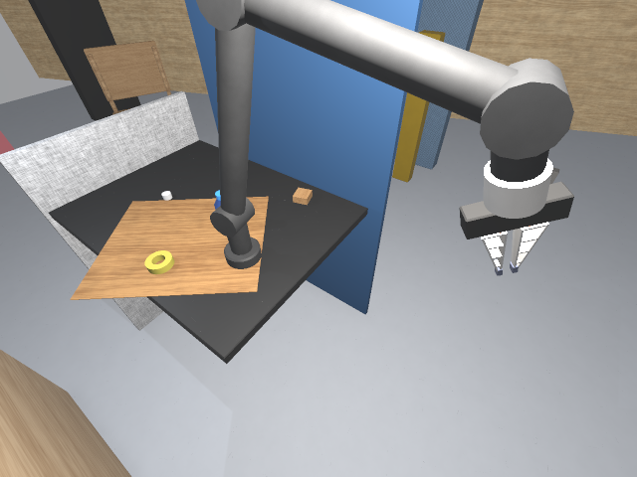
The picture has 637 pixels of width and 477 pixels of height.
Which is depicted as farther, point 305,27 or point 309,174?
point 309,174

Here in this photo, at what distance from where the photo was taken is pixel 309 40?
0.346 metres

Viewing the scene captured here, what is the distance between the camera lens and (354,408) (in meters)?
1.202

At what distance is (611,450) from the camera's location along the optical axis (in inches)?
43.06

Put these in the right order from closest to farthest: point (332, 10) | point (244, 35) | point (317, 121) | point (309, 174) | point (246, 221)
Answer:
point (332, 10) < point (244, 35) < point (246, 221) < point (317, 121) < point (309, 174)

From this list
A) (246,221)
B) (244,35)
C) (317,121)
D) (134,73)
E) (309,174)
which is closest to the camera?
(244,35)

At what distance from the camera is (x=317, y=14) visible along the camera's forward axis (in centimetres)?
32.9

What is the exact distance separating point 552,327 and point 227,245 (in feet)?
5.036

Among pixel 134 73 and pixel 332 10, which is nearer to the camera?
pixel 332 10

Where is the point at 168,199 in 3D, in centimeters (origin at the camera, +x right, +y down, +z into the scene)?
(-47.5, -12.5, 97.7)

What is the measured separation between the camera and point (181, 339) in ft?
4.666

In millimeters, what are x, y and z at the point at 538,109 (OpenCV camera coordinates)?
(186, -109, 260)

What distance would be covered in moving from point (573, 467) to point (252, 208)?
1.388 m

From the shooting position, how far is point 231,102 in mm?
471

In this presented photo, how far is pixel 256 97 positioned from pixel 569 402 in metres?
1.667

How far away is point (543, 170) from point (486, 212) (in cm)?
7.6

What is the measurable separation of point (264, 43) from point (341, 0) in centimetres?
30.0

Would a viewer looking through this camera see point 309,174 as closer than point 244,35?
No

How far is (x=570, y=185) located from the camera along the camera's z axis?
7.402 ft

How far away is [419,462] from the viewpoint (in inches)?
42.38

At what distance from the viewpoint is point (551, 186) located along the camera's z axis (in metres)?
0.372

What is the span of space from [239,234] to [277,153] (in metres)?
0.587

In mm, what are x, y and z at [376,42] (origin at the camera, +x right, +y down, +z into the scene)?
(59, -198, 311)
